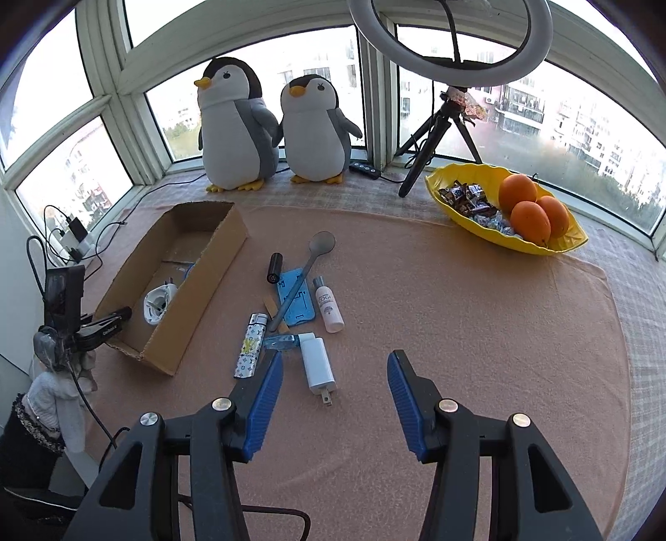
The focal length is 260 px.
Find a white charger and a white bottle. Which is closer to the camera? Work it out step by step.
White charger: at (318, 366), depth ~ 22.7 cm
White bottle: at (328, 306), depth ~ 28.1 cm
Depths: 22.7 < 28.1
Closer to the camera: white charger
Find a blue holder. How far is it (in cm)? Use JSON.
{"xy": [296, 300], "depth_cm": 30.8}
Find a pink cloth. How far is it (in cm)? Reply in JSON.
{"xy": [479, 316], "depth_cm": 27.1}
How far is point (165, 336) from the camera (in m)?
0.244
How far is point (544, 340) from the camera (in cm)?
23.7
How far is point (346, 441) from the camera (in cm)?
21.2
